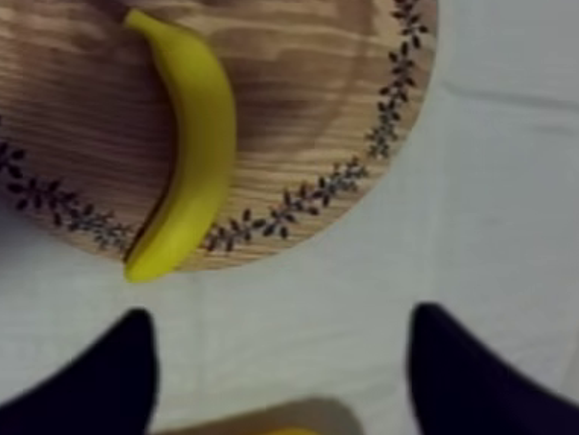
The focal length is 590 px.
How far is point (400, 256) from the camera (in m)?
0.406
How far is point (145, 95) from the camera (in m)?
0.315
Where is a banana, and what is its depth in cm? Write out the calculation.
Pixel: (192, 73)
Edges: (180, 28), (180, 262)
Span in pixels = 262 - 28 = 234 px
Real span: about 12.3 cm
Distance from the camera = focal length * real span / span in pixels = 590 * 12.3 / 234 = 31.0 cm
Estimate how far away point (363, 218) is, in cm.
38.7
